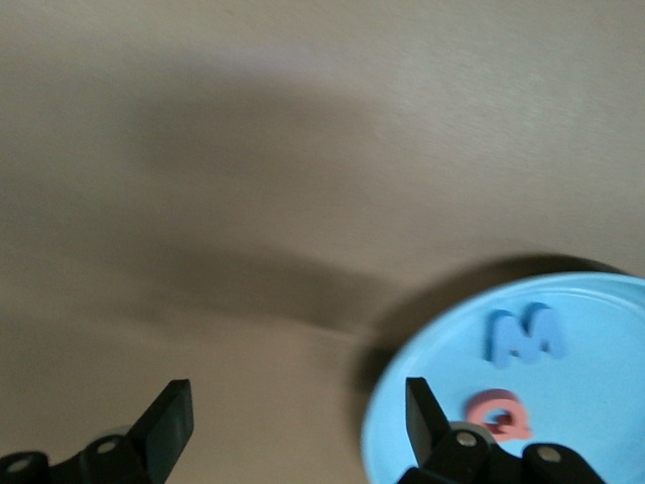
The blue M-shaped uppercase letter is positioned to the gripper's right.
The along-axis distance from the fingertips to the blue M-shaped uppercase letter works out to 3.5 cm.
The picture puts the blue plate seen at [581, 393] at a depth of 21.7 cm.
